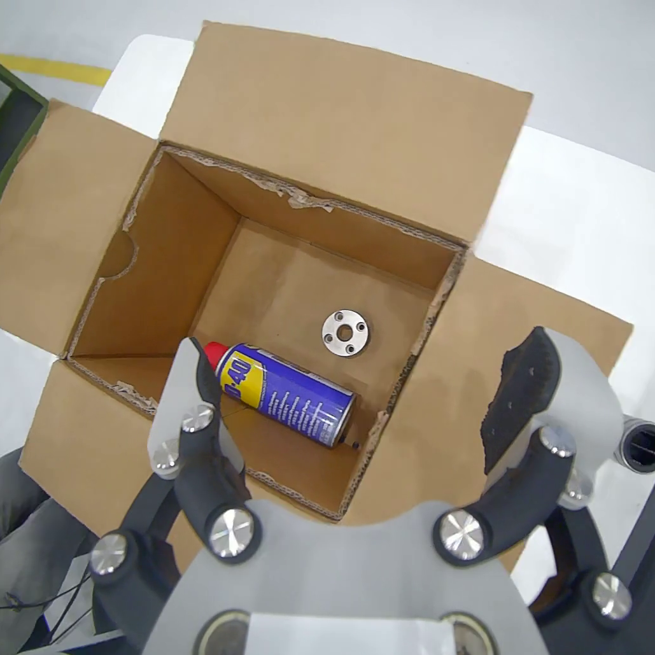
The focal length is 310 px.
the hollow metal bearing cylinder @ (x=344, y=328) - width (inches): 2.2
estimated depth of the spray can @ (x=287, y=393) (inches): 13.0
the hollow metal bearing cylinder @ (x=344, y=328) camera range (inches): 14.8
